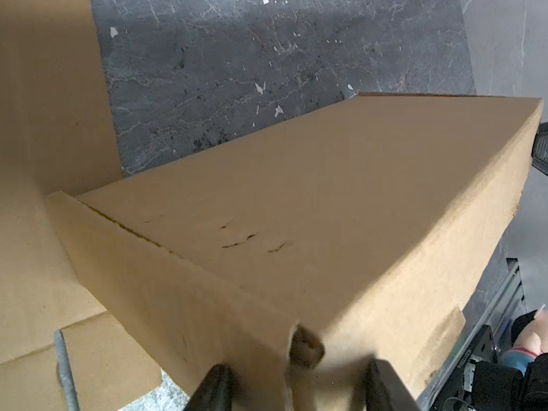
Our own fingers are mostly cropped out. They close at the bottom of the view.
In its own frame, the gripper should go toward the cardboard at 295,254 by 0.0 centimeters left and 2.5 centimeters up.
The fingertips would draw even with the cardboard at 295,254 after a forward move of 2.2 centimeters.
